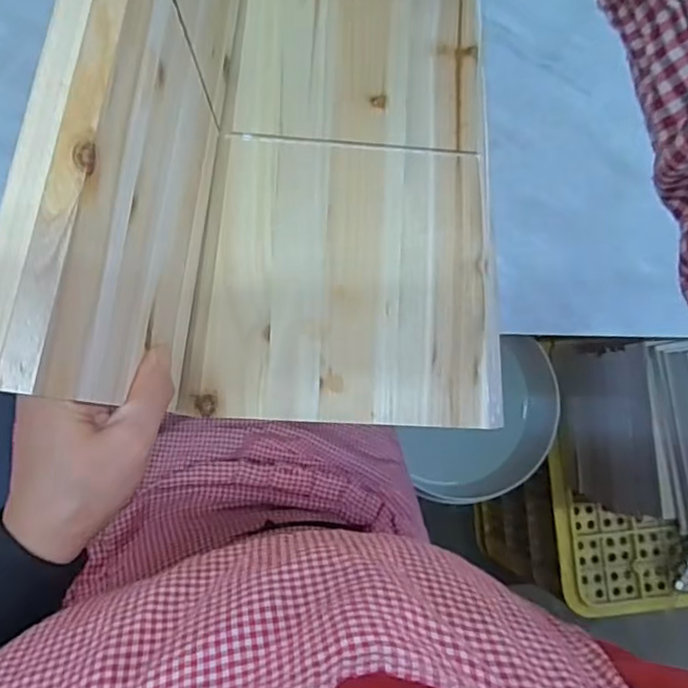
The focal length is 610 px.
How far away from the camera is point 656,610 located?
2.973ft

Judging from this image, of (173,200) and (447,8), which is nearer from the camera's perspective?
(173,200)

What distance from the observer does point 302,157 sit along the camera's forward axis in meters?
0.434

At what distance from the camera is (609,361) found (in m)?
0.760

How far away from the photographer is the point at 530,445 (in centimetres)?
81.4

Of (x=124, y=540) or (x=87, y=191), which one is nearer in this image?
(x=87, y=191)

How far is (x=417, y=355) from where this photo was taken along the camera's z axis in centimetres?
43.9

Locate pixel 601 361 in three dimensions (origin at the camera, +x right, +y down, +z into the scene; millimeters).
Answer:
(316, 20, 780)

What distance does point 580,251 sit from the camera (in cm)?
48.7

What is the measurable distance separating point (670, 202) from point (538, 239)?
16.7cm

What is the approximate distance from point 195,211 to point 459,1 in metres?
0.271

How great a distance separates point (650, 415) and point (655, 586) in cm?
35.5

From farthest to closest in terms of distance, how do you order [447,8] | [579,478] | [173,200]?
[579,478] → [447,8] → [173,200]

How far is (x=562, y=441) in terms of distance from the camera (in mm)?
890

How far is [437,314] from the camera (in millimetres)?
442

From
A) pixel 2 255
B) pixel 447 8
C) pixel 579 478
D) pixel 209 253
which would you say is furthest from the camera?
pixel 579 478

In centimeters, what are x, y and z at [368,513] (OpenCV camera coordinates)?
(2.0, 14.2, 52.1)

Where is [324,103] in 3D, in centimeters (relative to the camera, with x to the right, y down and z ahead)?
(-1.5, -17.7, 43.8)

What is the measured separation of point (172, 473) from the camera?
1.578 ft

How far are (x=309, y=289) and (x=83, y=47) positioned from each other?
23.4 centimetres

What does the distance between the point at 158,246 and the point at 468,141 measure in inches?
10.15

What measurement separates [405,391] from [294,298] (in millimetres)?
103

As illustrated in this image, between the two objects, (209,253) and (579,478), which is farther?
(579,478)
